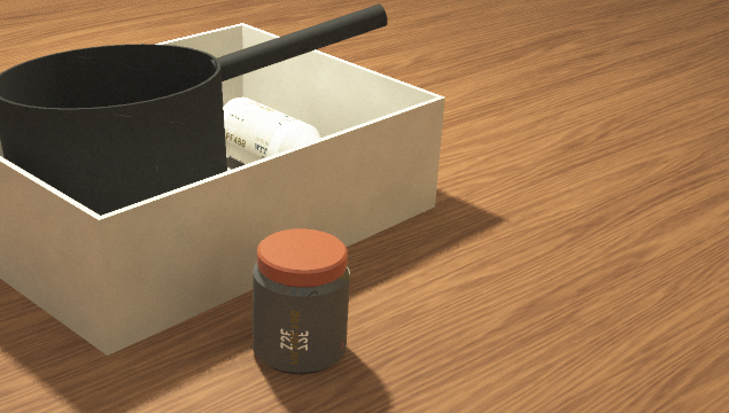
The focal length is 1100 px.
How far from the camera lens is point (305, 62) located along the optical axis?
3.906 ft

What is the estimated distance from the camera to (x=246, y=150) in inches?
45.01

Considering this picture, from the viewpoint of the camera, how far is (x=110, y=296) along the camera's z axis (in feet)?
2.76

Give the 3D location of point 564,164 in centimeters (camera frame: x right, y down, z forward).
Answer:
(22.6, -4.7, 124.1)

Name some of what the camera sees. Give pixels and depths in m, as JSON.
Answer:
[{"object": "pot", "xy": [137, 134], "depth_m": 0.897}, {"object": "jar", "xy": [300, 301], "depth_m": 0.815}]

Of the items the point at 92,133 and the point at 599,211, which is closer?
the point at 92,133

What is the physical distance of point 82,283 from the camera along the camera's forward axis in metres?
0.85

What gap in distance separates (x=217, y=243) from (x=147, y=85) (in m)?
0.24

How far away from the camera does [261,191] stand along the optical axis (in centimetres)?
92.5

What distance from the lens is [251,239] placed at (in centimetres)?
93.8

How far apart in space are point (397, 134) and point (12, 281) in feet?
1.22

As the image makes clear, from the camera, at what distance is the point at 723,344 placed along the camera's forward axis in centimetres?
92.2

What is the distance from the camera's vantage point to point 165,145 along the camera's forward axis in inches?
35.98

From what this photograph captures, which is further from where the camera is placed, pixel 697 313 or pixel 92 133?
pixel 697 313

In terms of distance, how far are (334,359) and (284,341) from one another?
0.153 ft

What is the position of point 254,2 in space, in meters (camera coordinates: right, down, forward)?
(-0.175, -0.324, 1.747)

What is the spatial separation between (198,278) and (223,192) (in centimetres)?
7.6
